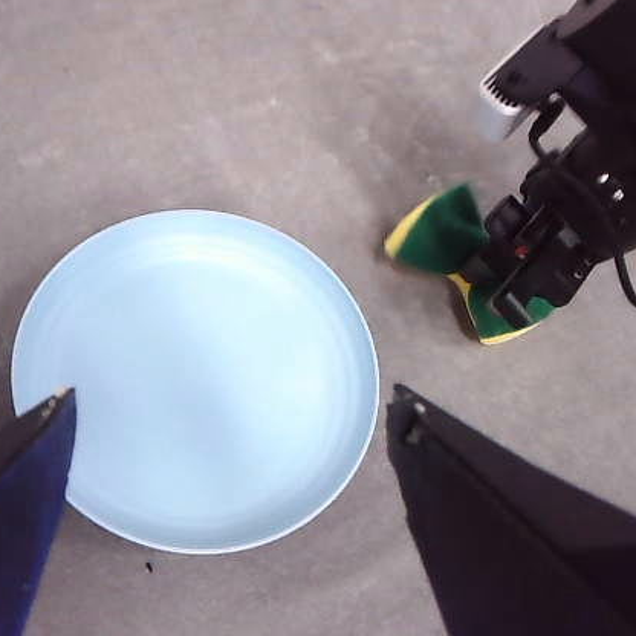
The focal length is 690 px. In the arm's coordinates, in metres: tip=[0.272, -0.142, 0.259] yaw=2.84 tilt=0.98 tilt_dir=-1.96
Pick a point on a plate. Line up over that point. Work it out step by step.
Plate: pixel (213, 349)
Where the gripper would land: (172, 627)
Gap right in the image ~ 0.017 m
Gap up in the image ~ 0.145 m
Image right, in the arm's axes = (cos(yaw), sin(yaw)) = (cos(2.84), sin(2.84)) = (-0.955, 0.297)
Image up, in the arm's axes = (-sin(yaw), cos(yaw)) = (-0.297, -0.955)
Move = gap right * image right + gap up * image up = 0.017 * (-0.955, 0.297) + 0.145 * (-0.297, -0.955) = (-0.059, -0.133) m
Target = tip + move = (0.272, -0.142) + (-0.059, -0.133) = (0.213, -0.275) m
Length of the move = sqrt((-0.059)**2 + (-0.133)**2) = 0.145 m
Already lined up (within 0.02 m)? 0.145 >= 0.02, so no
